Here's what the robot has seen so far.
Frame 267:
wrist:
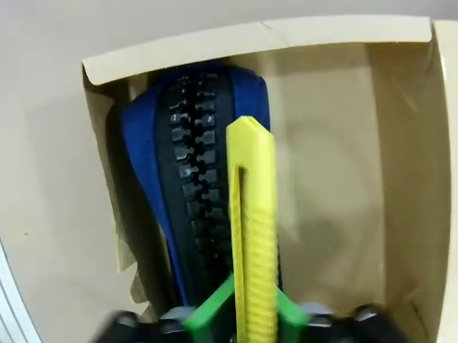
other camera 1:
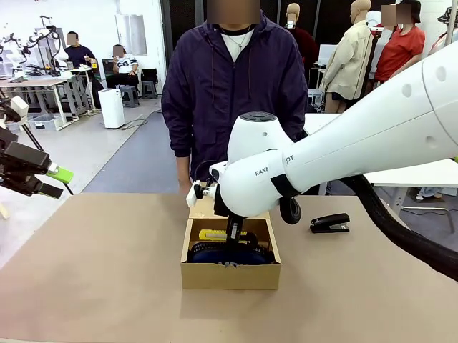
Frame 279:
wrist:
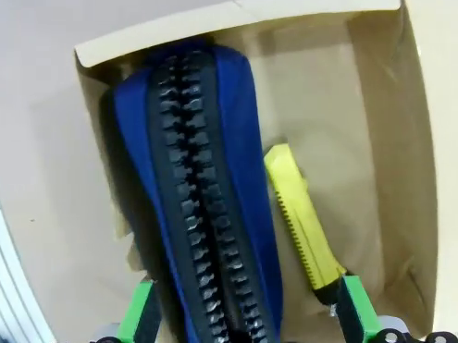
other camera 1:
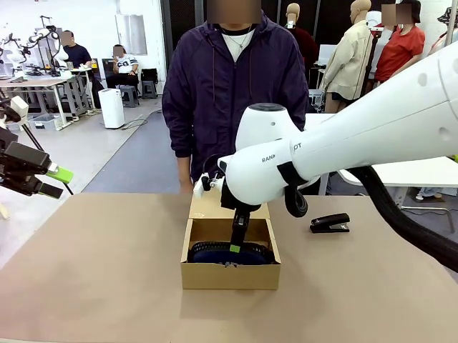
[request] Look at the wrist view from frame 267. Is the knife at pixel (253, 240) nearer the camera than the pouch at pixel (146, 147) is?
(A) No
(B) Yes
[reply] B
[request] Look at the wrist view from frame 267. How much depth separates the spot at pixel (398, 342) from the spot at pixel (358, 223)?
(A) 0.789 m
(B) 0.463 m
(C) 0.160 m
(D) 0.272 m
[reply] C
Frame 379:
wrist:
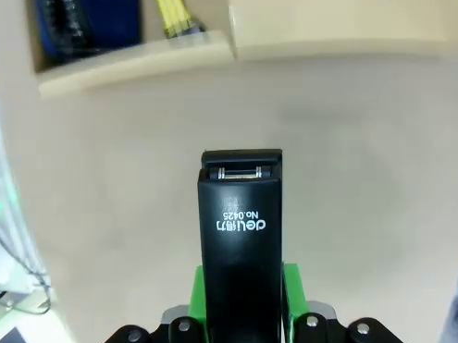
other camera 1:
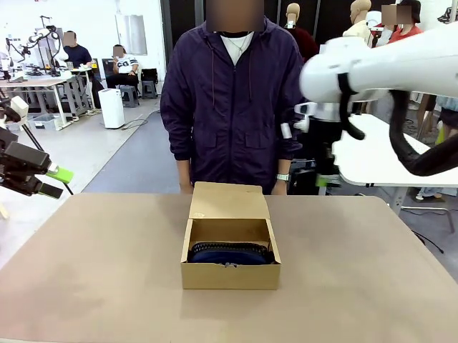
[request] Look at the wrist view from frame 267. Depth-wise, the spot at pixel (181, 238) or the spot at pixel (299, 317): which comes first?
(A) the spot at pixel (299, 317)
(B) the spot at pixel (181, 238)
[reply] A
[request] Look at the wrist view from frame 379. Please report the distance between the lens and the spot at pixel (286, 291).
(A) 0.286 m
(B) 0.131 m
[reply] B
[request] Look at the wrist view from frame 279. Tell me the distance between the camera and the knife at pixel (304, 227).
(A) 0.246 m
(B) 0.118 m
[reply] A
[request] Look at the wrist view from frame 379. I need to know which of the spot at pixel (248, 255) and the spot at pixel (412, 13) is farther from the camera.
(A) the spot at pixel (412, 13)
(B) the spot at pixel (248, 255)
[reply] A
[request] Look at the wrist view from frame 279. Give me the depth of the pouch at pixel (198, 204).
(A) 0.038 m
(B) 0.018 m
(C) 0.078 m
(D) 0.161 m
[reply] D
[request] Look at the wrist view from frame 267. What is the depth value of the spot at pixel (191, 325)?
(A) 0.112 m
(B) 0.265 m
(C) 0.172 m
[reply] A
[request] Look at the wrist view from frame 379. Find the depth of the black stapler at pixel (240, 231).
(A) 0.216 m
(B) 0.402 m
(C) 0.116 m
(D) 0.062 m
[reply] C
